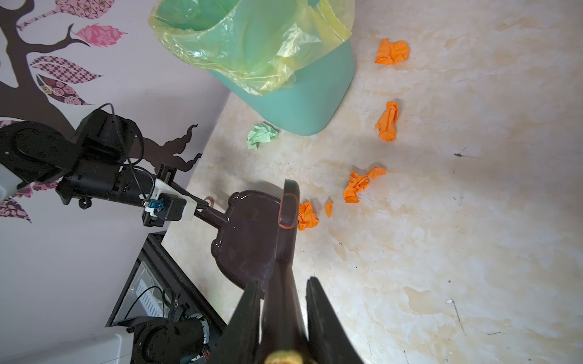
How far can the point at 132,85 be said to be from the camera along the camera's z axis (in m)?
0.471

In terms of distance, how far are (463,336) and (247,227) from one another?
325mm

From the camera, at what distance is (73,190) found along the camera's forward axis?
0.977 ft

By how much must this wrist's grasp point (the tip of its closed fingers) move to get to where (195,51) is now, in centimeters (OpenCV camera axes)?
(-9.7, -17.7, 13.4)

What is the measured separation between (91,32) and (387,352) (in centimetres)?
70.7

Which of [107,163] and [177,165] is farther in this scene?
[177,165]

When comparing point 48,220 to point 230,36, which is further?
point 48,220

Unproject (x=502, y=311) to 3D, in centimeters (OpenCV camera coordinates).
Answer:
(24.5, 14.5, 22.8)

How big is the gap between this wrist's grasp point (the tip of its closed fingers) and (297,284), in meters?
0.285

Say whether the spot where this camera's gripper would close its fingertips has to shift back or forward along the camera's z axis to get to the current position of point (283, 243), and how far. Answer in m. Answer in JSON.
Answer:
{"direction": "forward", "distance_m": 0.019}

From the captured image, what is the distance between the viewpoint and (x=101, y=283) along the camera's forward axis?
0.548m

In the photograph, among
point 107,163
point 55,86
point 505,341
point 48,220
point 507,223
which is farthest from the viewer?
point 48,220

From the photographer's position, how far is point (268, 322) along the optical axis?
6.8 cm

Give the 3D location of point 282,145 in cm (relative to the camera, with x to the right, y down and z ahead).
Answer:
(-0.1, -5.6, 44.7)

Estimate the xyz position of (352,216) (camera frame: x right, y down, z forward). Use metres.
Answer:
(0.114, 0.066, 0.334)

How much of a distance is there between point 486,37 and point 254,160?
1.455 ft

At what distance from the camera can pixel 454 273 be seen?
255 millimetres

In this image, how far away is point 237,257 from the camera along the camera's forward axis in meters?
0.379

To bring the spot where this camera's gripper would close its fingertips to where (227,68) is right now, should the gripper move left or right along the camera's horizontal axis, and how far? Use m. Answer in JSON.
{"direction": "left", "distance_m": 0.064}

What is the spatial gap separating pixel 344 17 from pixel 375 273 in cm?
31.9

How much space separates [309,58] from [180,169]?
53.6cm

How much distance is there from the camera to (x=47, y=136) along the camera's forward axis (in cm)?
26.6

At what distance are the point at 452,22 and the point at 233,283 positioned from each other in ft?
1.941

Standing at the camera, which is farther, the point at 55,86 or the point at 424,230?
the point at 55,86

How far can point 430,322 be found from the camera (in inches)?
9.98

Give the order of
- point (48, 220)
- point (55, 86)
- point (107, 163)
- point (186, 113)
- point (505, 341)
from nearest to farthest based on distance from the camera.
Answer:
point (505, 341) < point (107, 163) < point (55, 86) < point (48, 220) < point (186, 113)

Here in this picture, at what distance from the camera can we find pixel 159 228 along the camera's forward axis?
61.5cm
